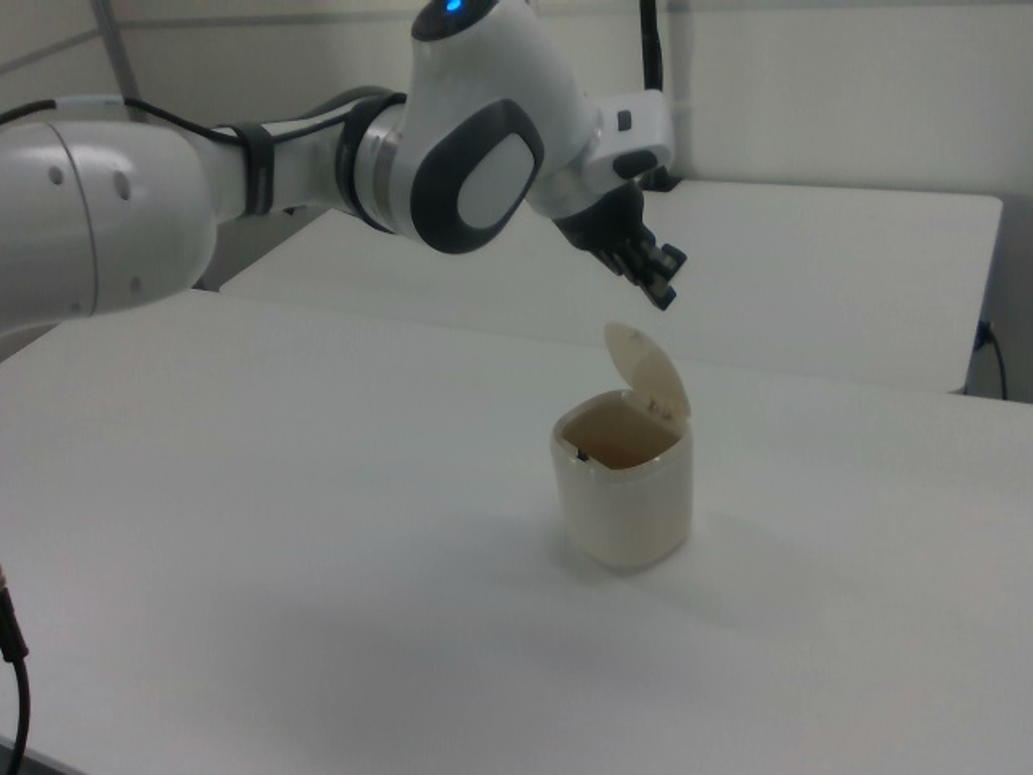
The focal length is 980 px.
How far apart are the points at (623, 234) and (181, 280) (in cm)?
37.3
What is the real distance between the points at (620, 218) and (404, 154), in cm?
20.6
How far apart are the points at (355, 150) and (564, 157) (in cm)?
15.2
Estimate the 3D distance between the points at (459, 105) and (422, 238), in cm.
9.3
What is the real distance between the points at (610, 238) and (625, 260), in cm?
4.5
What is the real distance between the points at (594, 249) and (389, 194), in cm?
20.4
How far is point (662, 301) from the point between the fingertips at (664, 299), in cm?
1.8
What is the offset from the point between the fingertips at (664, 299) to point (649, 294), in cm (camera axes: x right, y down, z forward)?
-1.7, -0.2, -2.3
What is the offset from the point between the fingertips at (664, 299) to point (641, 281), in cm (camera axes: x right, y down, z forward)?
-2.7, -1.2, -4.6
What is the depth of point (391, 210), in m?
0.686
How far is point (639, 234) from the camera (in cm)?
81.2
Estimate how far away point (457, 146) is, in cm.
65.8
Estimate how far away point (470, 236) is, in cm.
68.7
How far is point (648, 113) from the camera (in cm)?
74.1
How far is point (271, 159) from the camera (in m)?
0.696
